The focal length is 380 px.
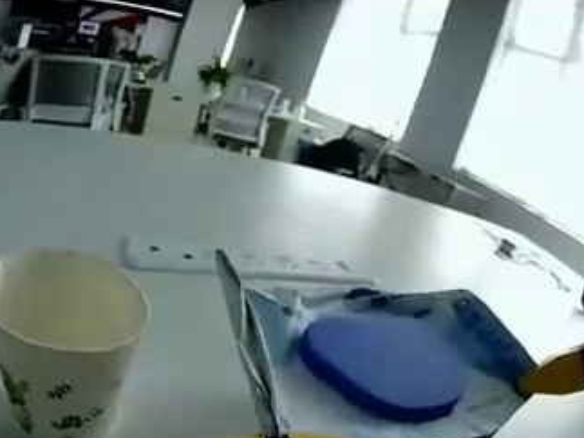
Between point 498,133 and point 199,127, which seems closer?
point 498,133

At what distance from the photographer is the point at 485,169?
2.436 m

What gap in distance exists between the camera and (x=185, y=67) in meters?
4.979

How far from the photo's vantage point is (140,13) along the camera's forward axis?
4.954 metres

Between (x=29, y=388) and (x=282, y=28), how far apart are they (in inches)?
219.07

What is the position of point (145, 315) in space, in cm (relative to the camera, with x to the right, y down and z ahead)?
(-5.7, 3.7, 13.7)

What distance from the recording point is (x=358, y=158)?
8.517ft

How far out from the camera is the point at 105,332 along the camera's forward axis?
5.99 inches

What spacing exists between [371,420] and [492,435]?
0.079m

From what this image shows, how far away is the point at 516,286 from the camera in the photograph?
72.4cm

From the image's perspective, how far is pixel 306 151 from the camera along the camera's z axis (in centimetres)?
278.5

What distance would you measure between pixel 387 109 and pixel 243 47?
3448 mm

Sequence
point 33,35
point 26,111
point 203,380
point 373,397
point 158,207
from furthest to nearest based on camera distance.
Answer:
point 33,35 > point 26,111 > point 158,207 > point 203,380 > point 373,397

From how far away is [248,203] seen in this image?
582 mm

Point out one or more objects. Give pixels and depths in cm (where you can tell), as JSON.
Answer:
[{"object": "paper cup", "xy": [64, 352], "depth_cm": 10.5}, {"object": "white power strip", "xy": [244, 263]}]

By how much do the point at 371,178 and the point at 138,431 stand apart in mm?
2691

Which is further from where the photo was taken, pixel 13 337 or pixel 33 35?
pixel 33 35

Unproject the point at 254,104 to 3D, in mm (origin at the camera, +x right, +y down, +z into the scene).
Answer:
(-300, -959, 3087)
